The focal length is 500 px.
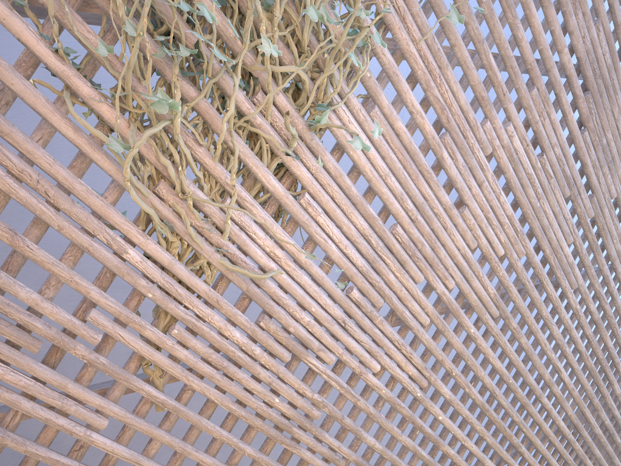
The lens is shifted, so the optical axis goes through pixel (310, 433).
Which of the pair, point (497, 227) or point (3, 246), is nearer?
point (497, 227)

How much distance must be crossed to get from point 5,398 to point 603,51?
2.26 m

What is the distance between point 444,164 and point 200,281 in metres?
0.88

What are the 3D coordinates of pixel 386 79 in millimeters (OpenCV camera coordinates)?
(209, -983, 1384)

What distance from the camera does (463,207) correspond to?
1.63 metres

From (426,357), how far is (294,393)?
61cm

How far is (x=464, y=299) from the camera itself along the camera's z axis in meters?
1.95

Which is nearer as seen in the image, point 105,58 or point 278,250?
point 105,58

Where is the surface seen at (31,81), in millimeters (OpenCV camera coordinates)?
(-524, -662, 938)

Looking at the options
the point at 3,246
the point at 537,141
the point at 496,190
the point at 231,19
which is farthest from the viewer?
the point at 3,246

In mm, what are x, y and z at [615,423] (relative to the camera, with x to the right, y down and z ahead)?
(1770, -61, 2892)

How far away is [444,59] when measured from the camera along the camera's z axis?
4.61 feet

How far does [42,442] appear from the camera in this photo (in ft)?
3.75

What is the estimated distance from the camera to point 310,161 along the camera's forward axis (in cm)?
126

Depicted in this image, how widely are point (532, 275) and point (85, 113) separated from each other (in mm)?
1716

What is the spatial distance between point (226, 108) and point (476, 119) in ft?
2.75

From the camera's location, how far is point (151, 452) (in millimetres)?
1297

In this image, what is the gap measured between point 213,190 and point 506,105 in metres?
1.07

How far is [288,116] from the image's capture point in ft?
3.45

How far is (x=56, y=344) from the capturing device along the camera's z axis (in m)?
1.05

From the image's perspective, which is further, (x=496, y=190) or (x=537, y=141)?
(x=537, y=141)

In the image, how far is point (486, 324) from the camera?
1859mm

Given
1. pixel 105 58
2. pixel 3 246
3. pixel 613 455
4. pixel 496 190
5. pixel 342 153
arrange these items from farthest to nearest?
pixel 613 455
pixel 3 246
pixel 496 190
pixel 342 153
pixel 105 58
